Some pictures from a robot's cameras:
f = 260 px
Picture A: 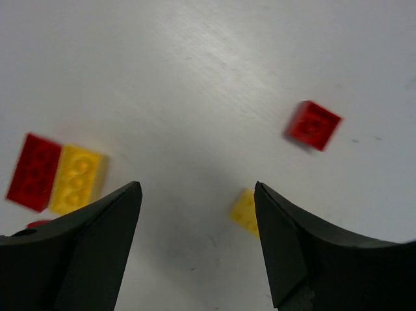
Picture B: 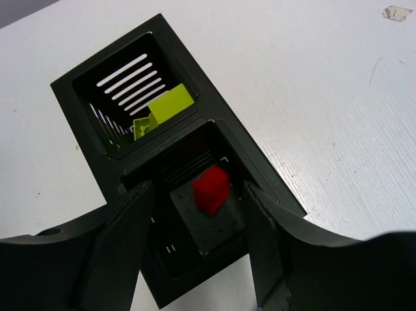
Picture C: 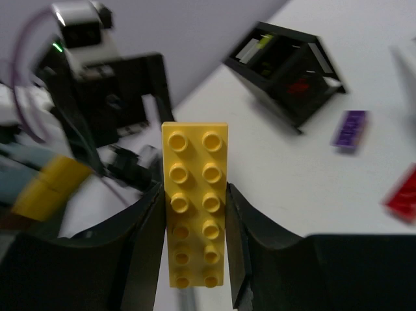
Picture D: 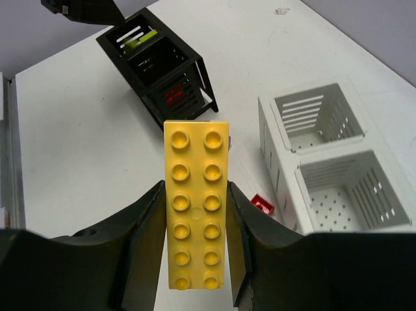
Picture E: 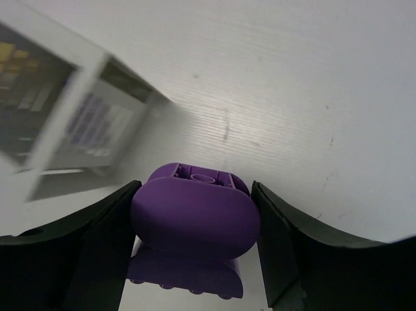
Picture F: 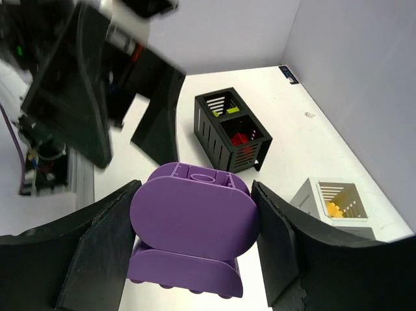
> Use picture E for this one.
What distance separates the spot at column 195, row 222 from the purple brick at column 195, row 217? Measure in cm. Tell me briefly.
Just about 0.3 centimetres.
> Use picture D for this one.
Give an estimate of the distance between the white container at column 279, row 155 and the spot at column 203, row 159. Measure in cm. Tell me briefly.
My estimate is 16.2 centimetres.
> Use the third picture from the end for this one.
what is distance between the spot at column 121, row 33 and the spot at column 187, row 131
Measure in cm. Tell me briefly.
roughly 41.4 centimetres
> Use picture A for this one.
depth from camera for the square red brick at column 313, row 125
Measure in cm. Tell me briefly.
About 21.1 centimetres.
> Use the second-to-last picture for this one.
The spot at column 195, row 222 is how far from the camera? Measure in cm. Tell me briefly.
Around 11.3 centimetres.
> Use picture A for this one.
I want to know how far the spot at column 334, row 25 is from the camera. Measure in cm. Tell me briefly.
It's roughly 21.2 centimetres from the lens.
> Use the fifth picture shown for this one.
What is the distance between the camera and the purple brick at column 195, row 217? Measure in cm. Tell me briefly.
Looks like 11.2 centimetres.
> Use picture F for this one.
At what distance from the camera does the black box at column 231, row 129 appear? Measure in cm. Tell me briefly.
Approximately 61.6 centimetres.
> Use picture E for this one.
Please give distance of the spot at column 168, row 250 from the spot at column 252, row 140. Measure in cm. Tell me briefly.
Around 17.1 centimetres.
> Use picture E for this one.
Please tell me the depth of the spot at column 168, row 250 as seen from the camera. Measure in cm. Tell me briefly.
Approximately 12.0 centimetres.
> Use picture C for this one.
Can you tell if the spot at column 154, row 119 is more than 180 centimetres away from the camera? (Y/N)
N.
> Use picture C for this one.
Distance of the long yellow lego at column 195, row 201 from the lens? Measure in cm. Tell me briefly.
It's about 13.3 centimetres away.
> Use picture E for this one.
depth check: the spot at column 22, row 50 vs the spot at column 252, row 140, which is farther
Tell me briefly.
The spot at column 252, row 140, it's more distant.
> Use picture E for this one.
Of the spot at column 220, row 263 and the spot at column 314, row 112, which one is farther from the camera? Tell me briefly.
Looks like the spot at column 314, row 112.
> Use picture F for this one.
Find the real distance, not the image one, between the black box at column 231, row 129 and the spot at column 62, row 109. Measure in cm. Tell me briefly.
I'd say 45.2 centimetres.
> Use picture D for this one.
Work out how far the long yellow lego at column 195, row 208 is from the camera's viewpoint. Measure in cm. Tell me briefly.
Its depth is about 13.4 centimetres.
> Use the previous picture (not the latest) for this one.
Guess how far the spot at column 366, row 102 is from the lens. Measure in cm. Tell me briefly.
Depth: 24.8 centimetres.
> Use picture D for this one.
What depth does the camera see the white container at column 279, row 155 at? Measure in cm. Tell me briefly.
Its depth is about 27.1 centimetres.
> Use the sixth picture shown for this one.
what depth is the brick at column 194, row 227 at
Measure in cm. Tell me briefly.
Estimated at 12.1 centimetres.
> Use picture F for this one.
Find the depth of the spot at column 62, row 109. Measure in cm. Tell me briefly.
I'd estimate 19.8 centimetres.
